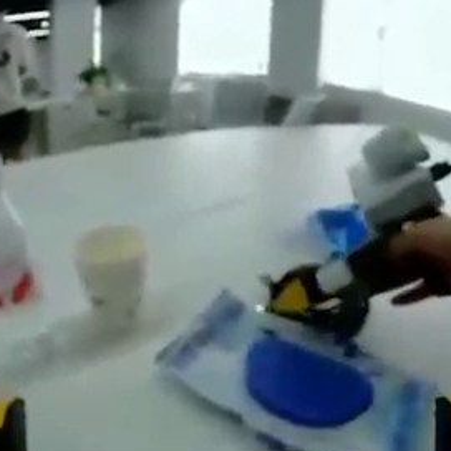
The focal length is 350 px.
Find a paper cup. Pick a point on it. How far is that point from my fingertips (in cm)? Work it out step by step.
Where the fingertips would meet: pixel (220, 389), depth ≈ 12.4 cm
Paper cup: pixel (108, 254), depth ≈ 30.1 cm
Ahead = object depth - fingertip depth = 30.1 - 12.4 = 17.7 cm
Right of the fingertips ≈ -10.4 cm
Down from the fingertips ≈ -5.0 cm
Straight-line distance = sqrt(ahead^2 + right^2 + down^2) = sqrt(17.7^2 + (-10.4)^2 + (-5.0)^2) = 21.1 cm
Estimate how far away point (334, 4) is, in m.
2.291
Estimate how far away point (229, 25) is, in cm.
327.8
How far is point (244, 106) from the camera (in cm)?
250.8
